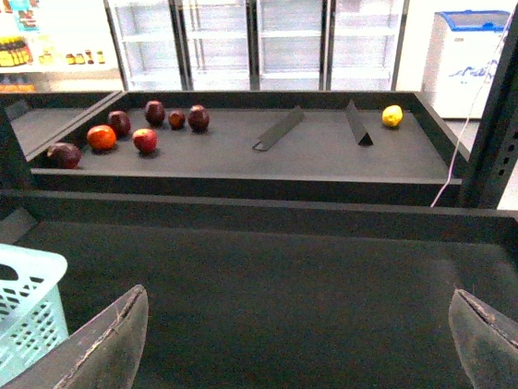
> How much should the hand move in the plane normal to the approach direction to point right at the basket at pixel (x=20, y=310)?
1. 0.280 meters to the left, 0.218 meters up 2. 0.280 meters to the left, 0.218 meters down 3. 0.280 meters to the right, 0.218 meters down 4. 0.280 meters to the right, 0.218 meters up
2
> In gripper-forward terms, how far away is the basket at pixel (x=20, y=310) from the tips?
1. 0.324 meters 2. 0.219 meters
2
